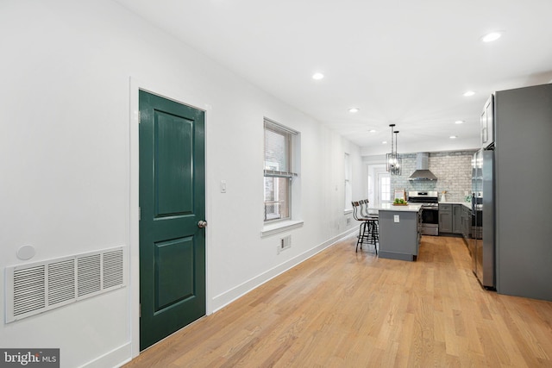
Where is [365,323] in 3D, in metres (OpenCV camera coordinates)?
(0.87, 1.37, 2.73)

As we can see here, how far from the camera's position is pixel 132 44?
2.22 m

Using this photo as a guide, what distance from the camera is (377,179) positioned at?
9.44 m

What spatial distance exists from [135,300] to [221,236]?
1.10m

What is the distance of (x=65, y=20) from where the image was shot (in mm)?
1811

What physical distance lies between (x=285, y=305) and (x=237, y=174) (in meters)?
1.62

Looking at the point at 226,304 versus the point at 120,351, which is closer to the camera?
the point at 120,351

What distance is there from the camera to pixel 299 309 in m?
3.05

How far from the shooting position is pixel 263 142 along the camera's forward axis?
3.94 m

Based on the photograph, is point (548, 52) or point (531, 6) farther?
point (548, 52)

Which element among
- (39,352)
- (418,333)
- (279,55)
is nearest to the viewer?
(39,352)

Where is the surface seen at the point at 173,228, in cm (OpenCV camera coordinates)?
(-93, 41, 255)

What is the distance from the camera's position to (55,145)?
1.75 m

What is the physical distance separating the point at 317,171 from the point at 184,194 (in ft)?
11.3

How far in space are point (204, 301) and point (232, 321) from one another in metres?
0.36

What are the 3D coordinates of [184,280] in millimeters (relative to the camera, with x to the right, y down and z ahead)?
(-874, 919, 2654)

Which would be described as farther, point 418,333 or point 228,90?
point 228,90

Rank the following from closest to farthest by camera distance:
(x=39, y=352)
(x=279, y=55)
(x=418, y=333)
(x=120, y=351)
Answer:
1. (x=39, y=352)
2. (x=120, y=351)
3. (x=418, y=333)
4. (x=279, y=55)

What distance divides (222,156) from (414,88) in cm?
285

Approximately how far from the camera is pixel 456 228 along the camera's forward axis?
7445 millimetres

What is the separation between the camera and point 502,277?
135 inches

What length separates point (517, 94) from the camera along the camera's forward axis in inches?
131

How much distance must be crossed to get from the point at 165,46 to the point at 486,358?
370 centimetres
